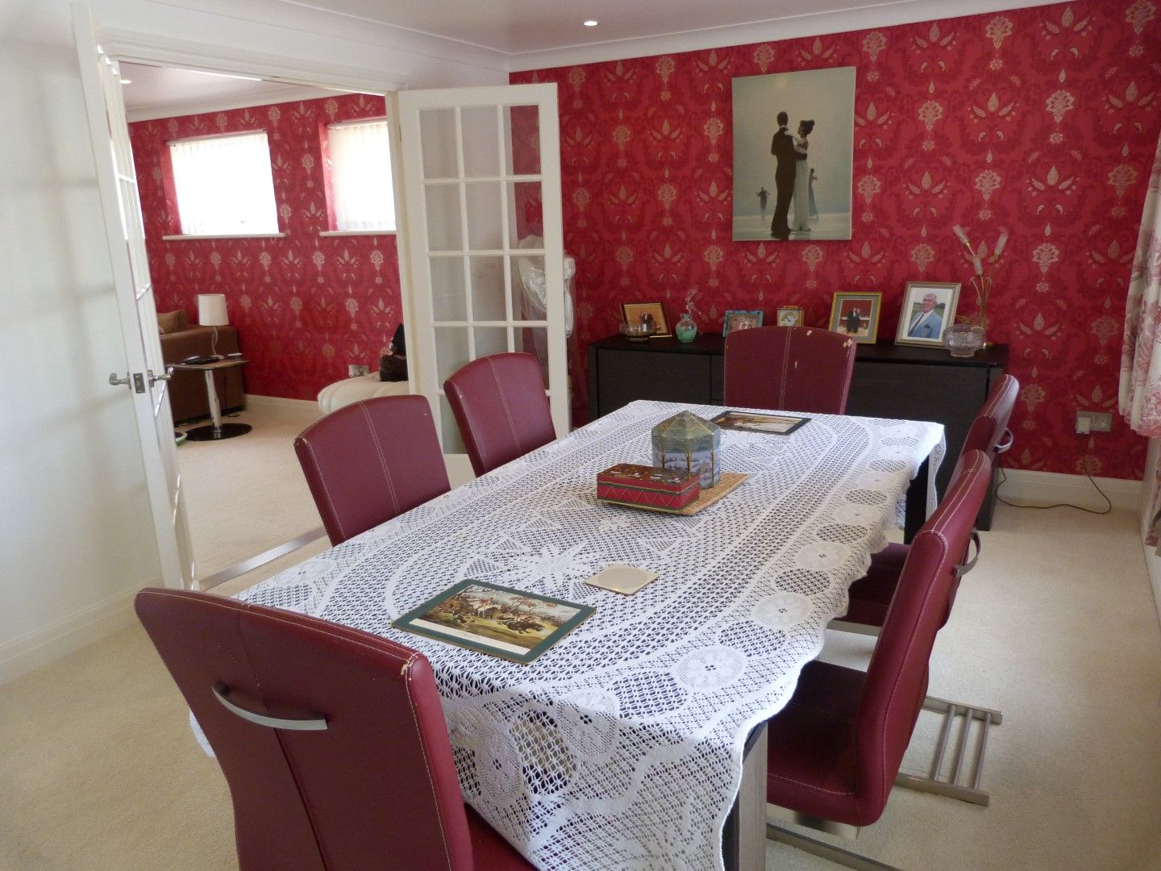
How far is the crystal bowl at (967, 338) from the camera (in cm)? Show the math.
Endpoints: (944, 340), (985, 340)
Physical size ≈ 18.4 cm
Size in pixels = 985 − 944 = 41 px
Focal length ≈ 840 px
Depth = focal length × physical size ÷ size in pixels = 840 × 18.4 ÷ 41 = 377.0 cm
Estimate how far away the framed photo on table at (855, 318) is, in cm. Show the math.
Endpoints: (829, 318), (879, 318)
Physical size ≈ 24.4 cm
Size in pixels = 879 − 829 = 50 px
Depth = focal length × physical size ÷ size in pixels = 840 × 24.4 ÷ 50 = 409.9 cm
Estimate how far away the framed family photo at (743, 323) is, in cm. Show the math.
Endpoints: (723, 322), (763, 323)
Physical size ≈ 21.1 cm
Size in pixels = √((763 − 723)² + (323 − 322)²) = 40 px
Depth = focal length × physical size ÷ size in pixels = 840 × 21.1 ÷ 40 = 443.1 cm
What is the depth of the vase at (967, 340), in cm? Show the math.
Endpoints: (944, 340), (984, 340)
Physical size ≈ 18.3 cm
Size in pixels = 984 − 944 = 40 px
Depth = focal length × physical size ÷ size in pixels = 840 × 18.3 ÷ 40 = 384.3 cm
